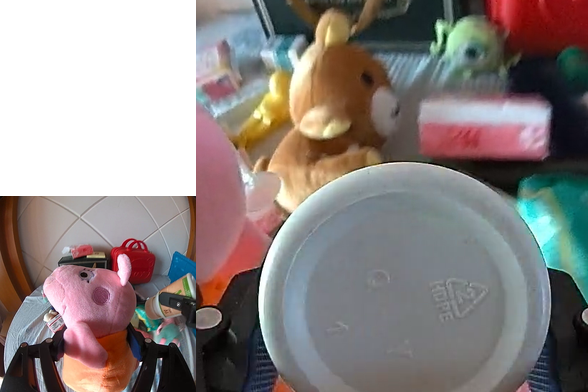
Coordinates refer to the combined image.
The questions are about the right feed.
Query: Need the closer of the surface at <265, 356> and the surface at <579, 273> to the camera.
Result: the surface at <265, 356>
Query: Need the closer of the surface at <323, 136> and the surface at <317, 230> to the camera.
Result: the surface at <317, 230>
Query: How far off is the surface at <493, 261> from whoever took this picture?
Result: 3.3 in
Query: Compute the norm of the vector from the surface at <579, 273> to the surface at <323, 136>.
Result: 9.5 in
